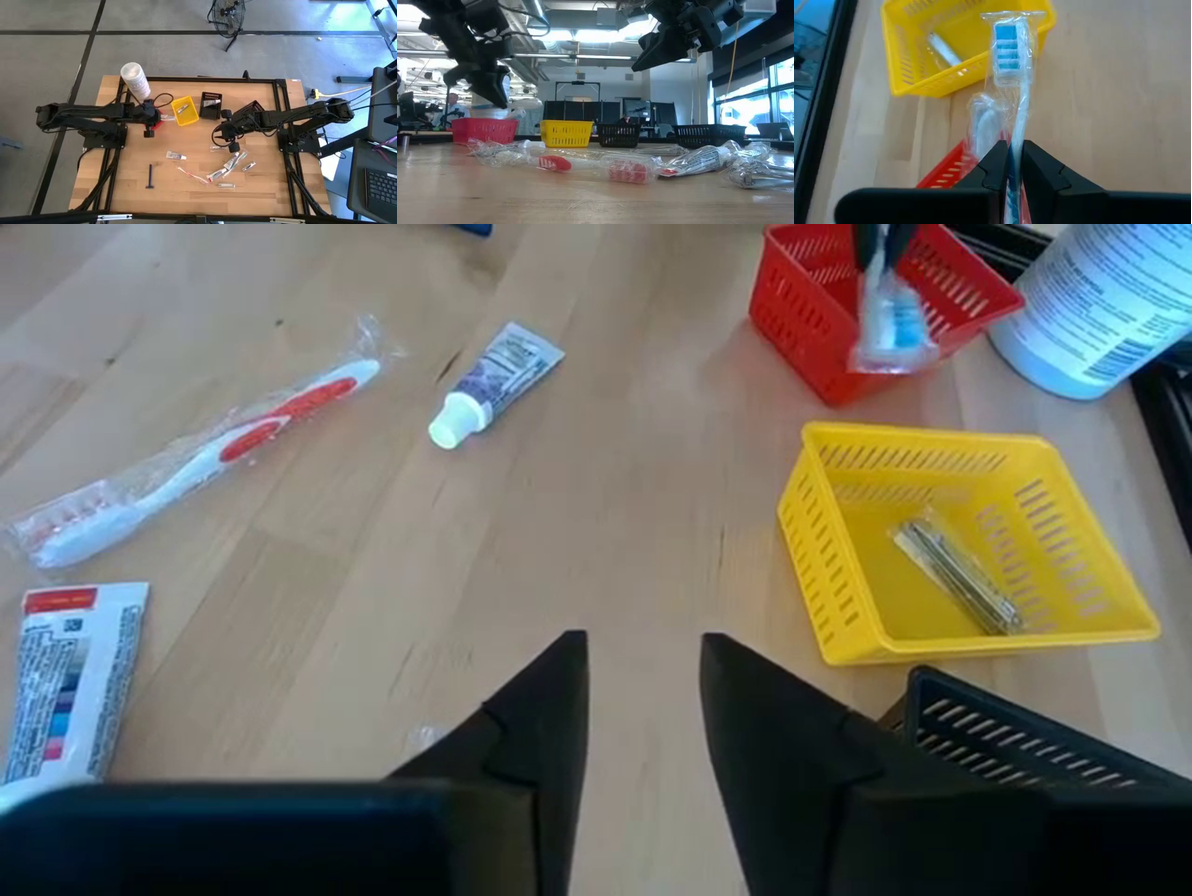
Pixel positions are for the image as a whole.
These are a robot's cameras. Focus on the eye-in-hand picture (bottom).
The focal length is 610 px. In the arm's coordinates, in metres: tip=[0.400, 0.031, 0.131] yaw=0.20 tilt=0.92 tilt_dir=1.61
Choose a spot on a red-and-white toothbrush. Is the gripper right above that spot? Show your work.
Red-and-white toothbrush: pixel (196, 462)
Going straight down, the gripper lands at: (540, 797)
Error right in the picture ≈ -0.156 m
Error up in the picture ≈ 0.123 m
Picture right, in the arm's axes = (cos(yaw), sin(yaw)) = (cos(0.20), sin(0.20)) = (0.980, 0.199)
Picture up, in the arm's axes = (-sin(yaw), cos(yaw)) = (-0.199, 0.980)
Move = error right · picture right + error up · picture up = -0.156 · (0.980, 0.199) + 0.123 · (-0.199, 0.980) = (-0.177, 0.089) m
New position = tip + move = (0.400, 0.031) + (-0.177, 0.089) = (0.223, 0.120) m
Distance to move = √((-0.177)² + 0.089²) = 0.198 m
Lined up (within 0.02 m)? 0.198 ≥ 0.02, so no
